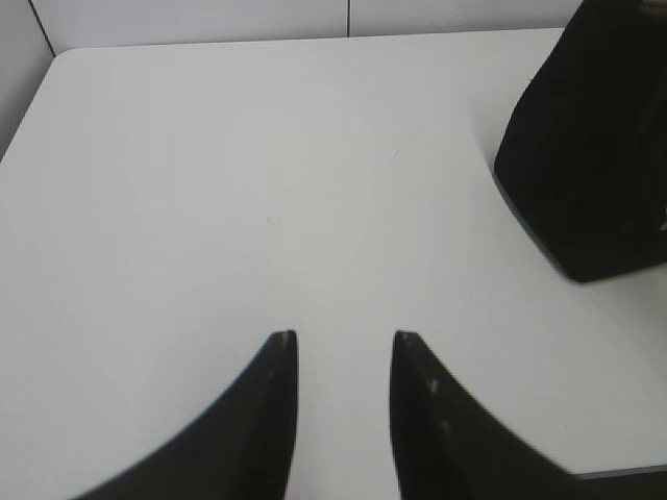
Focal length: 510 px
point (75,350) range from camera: 32 cm
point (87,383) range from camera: 31 cm
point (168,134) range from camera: 48 cm
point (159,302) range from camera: 35 cm
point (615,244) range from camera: 34 cm
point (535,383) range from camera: 31 cm
